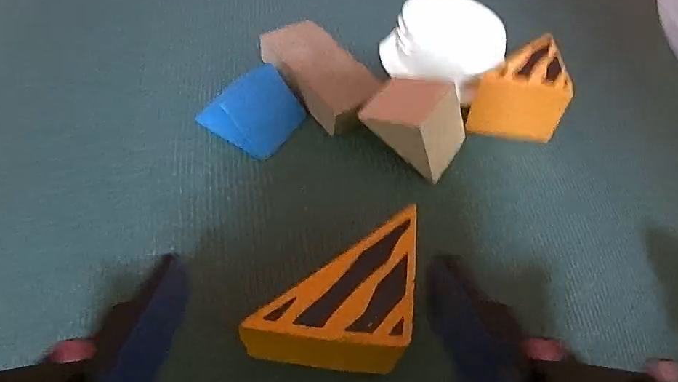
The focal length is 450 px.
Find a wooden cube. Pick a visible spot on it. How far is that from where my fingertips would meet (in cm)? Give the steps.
Where the fingertips would meet: at (311, 258), depth ≈ 13.1 cm
Wooden cube: at (416, 115), depth ≈ 15.5 cm
Forward = object depth - fingertip depth = 15.5 - 13.1 = 2.4 cm
Right of the fingertips ≈ 3.7 cm
Down from the fingertips ≈ -4.4 cm
Distance = sqrt(forward^2 + right^2 + down^2) = sqrt(2.4^2 + 3.7^2 + (-4.4)^2) = 6.2 cm
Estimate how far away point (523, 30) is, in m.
0.236
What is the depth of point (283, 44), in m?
0.193
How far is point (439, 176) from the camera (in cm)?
16.4
